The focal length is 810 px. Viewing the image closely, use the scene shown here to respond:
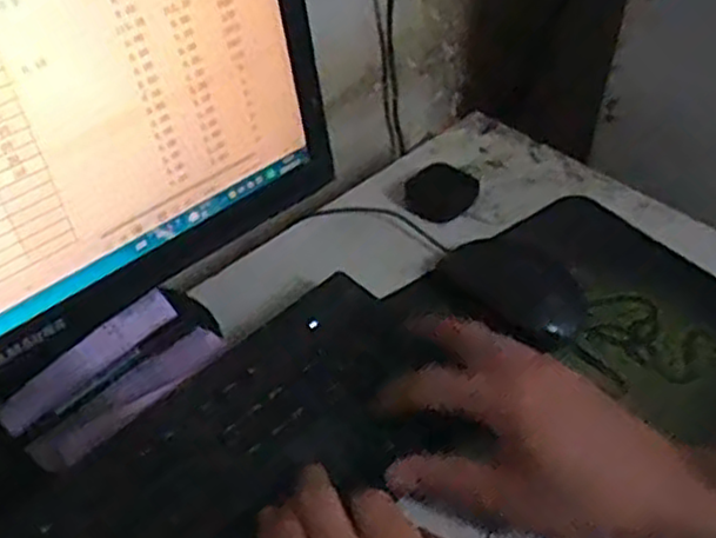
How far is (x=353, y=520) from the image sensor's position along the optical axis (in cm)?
37.6

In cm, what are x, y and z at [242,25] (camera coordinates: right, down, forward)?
(-6.3, -13.1, 45.2)

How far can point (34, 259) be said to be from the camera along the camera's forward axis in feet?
1.34

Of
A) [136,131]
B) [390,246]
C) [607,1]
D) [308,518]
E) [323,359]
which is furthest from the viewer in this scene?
[607,1]

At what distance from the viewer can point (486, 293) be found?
54.4 cm

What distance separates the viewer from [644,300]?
553 mm

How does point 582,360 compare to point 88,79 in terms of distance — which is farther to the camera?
point 582,360

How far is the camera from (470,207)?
64.8cm

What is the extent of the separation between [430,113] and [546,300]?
32.7 cm

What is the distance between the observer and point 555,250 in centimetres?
58.1

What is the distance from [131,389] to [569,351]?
277mm

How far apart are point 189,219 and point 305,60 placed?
116mm

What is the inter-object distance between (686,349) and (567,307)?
78mm

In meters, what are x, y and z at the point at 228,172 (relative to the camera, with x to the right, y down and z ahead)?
(-0.075, -0.055, 0.476)

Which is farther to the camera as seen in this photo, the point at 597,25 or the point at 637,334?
the point at 597,25

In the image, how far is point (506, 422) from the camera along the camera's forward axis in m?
0.40

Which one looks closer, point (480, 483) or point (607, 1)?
point (480, 483)

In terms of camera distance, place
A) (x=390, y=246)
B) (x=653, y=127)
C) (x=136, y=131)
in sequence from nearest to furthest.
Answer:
(x=136, y=131)
(x=390, y=246)
(x=653, y=127)

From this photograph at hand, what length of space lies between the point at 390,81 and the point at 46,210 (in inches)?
16.65

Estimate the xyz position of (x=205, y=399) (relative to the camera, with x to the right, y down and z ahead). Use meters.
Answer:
(-0.089, 0.076, 0.465)

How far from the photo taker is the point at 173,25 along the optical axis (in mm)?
424

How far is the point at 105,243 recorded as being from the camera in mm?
434

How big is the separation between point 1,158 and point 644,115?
53.4 centimetres
